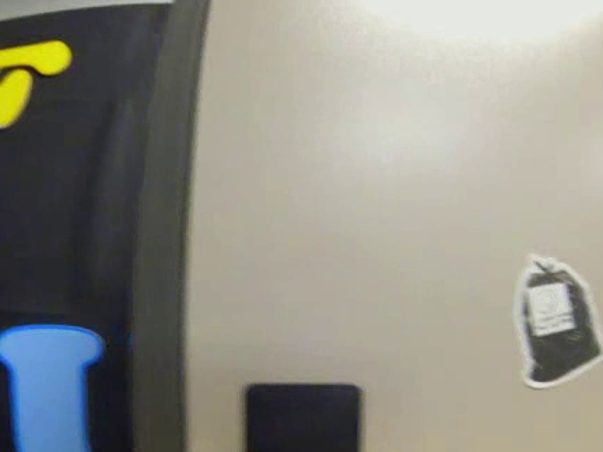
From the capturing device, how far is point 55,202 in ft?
2.041

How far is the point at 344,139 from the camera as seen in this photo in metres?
0.162

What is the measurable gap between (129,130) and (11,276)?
30.9 centimetres

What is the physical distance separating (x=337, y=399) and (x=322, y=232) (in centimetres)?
6.4

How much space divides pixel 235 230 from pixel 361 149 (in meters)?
0.056

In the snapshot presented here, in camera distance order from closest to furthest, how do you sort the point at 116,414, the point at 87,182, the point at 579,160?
the point at 579,160
the point at 116,414
the point at 87,182

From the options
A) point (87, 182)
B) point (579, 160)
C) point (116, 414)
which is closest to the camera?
point (579, 160)

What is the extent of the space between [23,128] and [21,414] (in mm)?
526

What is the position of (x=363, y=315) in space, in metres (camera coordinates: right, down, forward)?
(0.020, 0.032, 0.141)

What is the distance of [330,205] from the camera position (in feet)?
0.502

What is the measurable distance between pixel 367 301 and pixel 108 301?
522 mm

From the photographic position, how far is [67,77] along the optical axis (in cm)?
71.2

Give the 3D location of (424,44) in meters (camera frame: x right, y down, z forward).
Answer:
(0.053, -0.096, 0.184)

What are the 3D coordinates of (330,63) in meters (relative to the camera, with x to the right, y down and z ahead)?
(0.012, -0.075, 0.173)

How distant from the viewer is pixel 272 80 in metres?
0.167

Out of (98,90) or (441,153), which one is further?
(98,90)

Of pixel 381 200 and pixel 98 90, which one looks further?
pixel 98 90

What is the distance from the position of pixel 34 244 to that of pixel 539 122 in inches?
25.31

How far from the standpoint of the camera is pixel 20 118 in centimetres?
67.0

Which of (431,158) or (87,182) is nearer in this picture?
(431,158)

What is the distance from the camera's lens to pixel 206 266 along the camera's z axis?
0.141m

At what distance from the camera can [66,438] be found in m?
0.469

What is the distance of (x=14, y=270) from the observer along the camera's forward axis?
575 mm
